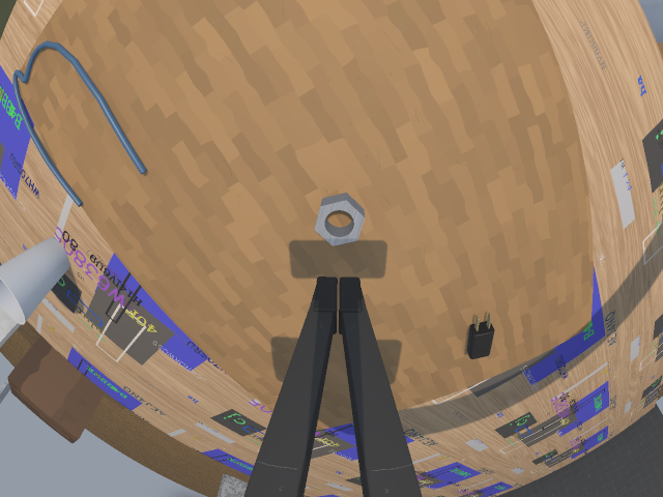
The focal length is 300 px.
**Question:** Checking: how far is the charger at <480, 339> from the nut at <335, 231>? Report lengths in centimetres. Roughly is fine. Answer in JSON.
**Answer:** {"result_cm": 18}

**Question:** Checking: how far is the point at <659, 272> from the cup at <31, 278>? Report lengths in centimetres. Roughly is fine. Answer in JSON.
**Answer:** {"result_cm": 76}

**Question:** Checking: how far is the point at <578, 262> from the point at <416, 337>? Report lengths in centimetres. Roughly is fine. Answer in JSON.
**Answer:** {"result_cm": 19}

**Question:** Checking: how far is the point at <391, 309> from the point at <319, 443>? Report lengths in centimetres. Roughly is fine. Answer in JSON.
**Answer:** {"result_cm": 31}

**Question:** Checking: how far is the point at <258, 313> from the point at <584, 304>? Report lengths in centimetres. Roughly is fine. Answer in JSON.
**Answer:** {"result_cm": 36}

**Question:** Depth of the nut at <335, 231> from the viewer? Report lengths in centimetres. Roughly is fine. Answer in JSON.
**Answer:** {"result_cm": 23}

**Question:** How far into the scene is the point at <319, 443>, counting from the camera? Report lengths in centimetres. Roughly is fine. Answer in JSON.
**Answer:** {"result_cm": 42}

